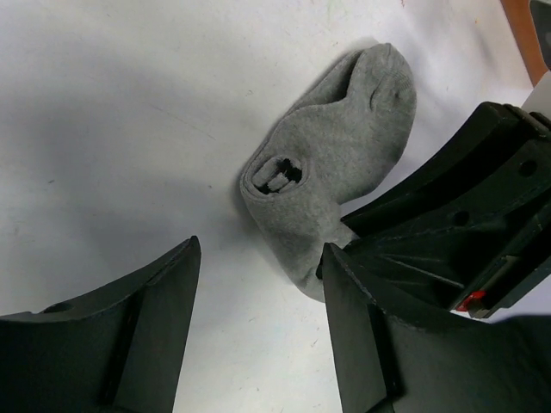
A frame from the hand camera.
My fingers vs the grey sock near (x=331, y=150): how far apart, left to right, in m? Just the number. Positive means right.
0.039

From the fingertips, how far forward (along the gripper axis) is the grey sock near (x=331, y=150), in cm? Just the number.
7.5

